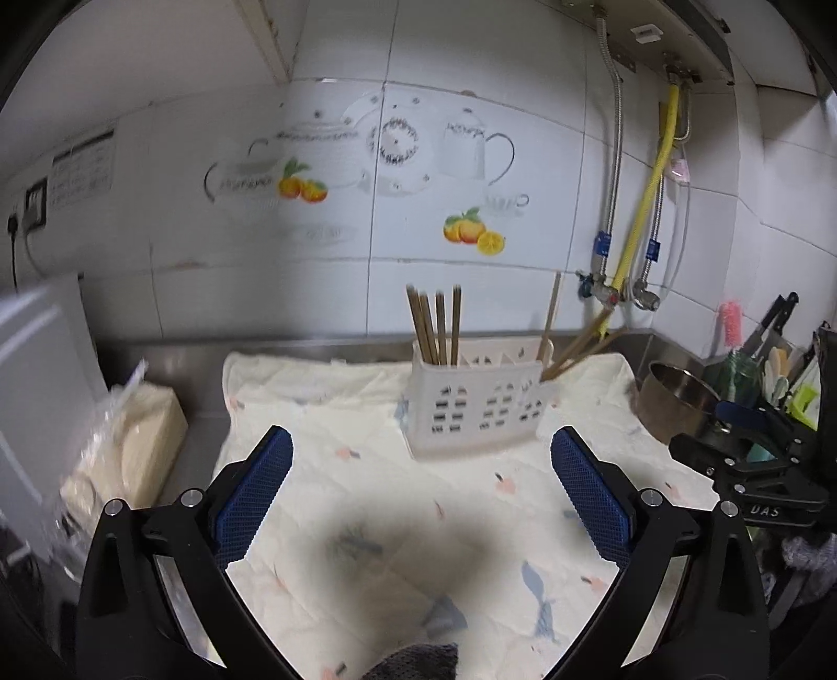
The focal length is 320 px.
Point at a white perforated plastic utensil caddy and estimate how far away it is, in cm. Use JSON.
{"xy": [489, 400], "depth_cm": 36.9}
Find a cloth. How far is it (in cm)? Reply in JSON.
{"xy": [376, 551], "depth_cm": 26.5}
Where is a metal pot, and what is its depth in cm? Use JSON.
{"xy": [675, 402], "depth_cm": 39.3}
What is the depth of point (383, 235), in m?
0.41
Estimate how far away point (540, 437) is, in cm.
44.7
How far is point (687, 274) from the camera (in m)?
0.51
